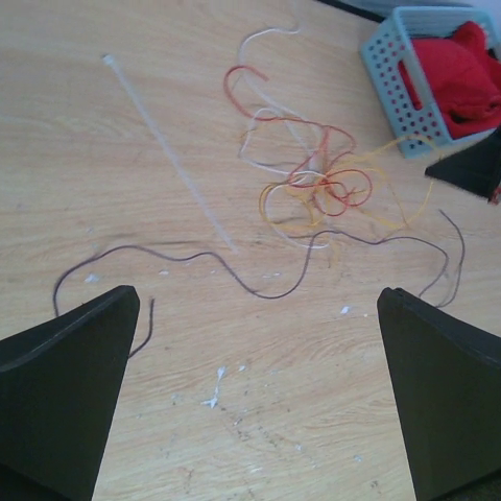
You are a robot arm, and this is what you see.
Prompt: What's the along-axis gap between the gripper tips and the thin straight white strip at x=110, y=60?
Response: 332 mm

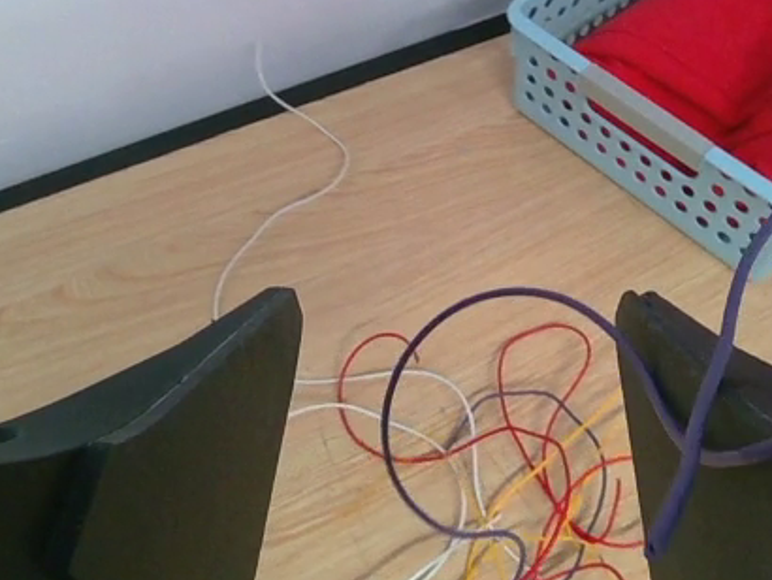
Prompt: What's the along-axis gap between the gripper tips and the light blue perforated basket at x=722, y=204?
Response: 180 mm

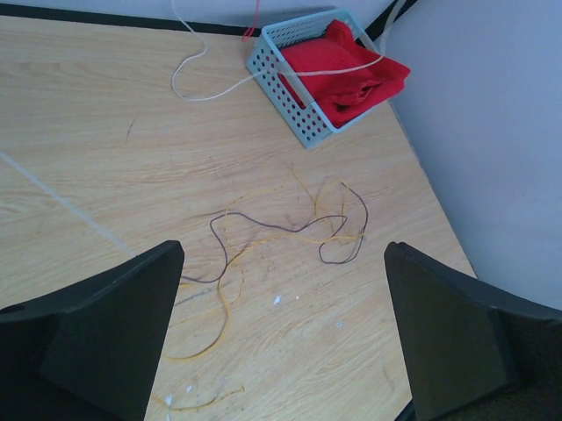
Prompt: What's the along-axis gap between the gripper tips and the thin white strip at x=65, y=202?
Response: 169 mm

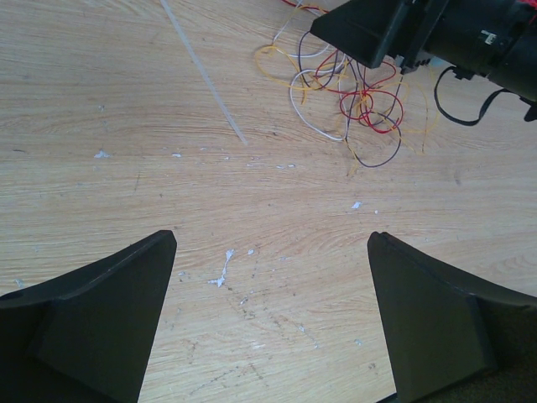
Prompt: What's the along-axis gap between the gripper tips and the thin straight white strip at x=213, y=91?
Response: 231 mm

